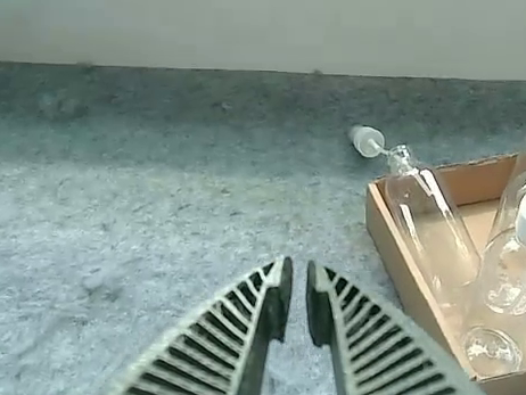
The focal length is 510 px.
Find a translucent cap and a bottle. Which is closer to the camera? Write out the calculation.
Translucent cap: at (367, 138), depth ≈ 42.1 cm
Bottle: at (519, 286), depth ≈ 25.4 cm
Comparison: 25.4 < 42.1
Closer to the camera: bottle
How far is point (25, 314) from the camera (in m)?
0.32
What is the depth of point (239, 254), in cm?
36.2
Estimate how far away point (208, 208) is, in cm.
39.4
